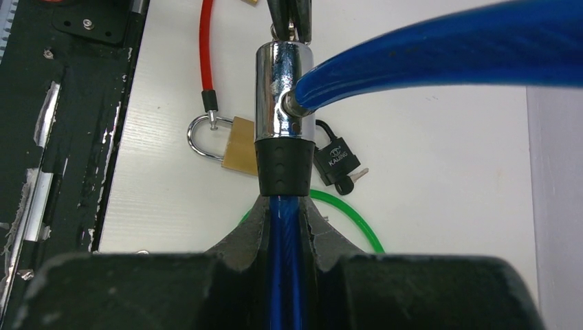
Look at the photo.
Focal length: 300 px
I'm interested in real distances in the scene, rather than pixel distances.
Distance, the point at <152, 244> to the point at <136, 68>?
Answer:
8.2 inches.
Is the distance from the camera to the point at <212, 61> greater than the distance to the point at <258, 264>?
Answer:
Yes.
Is the point at <152, 244> or the point at <333, 225> the nearer one?
Answer:
The point at <152, 244>.
Does the point at <136, 68> lie beyond 30 inches of the camera?
Answer:
No.
Depth reading at the point at <115, 115>?
Answer:
13.3 inches.
Where along the depth axis is the point at <38, 100>, counting from the camera?
Answer:
12.3 inches.
dist the point at <38, 100> to the point at <258, 264>?
Answer:
14.4 inches.
